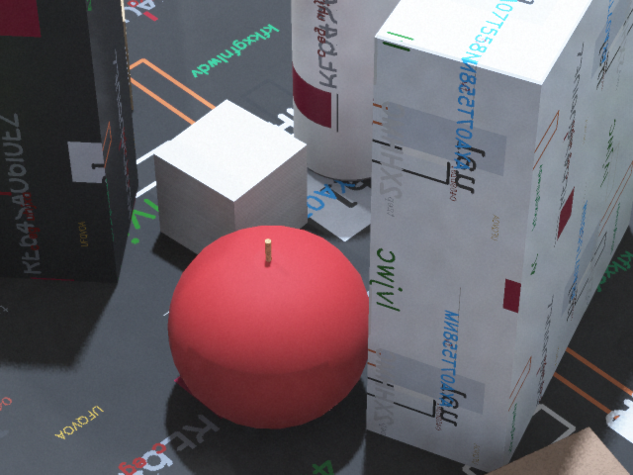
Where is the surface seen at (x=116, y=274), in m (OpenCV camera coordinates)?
(-0.090, 0.017, 0.838)

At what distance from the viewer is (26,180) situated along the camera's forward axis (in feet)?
2.631

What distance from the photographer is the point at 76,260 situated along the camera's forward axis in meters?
0.834

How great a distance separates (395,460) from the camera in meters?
0.770

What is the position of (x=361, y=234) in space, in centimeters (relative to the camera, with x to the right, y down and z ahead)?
(2.1, -0.2, 86.5)

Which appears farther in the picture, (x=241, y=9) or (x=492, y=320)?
(x=241, y=9)

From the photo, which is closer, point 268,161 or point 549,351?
point 549,351

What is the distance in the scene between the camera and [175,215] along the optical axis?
85.0 cm

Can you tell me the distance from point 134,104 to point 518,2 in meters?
0.326

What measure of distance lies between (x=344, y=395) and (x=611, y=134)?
0.151 m

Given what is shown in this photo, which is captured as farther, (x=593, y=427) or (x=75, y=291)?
(x=75, y=291)

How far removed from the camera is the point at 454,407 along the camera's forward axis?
74.6 cm

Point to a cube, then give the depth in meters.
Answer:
[229,178], 0.821 meters

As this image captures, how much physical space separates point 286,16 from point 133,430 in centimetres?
28.7

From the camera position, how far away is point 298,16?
0.834 metres

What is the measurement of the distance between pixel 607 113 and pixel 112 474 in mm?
247

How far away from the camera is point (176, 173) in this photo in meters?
0.830

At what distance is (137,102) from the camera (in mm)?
933
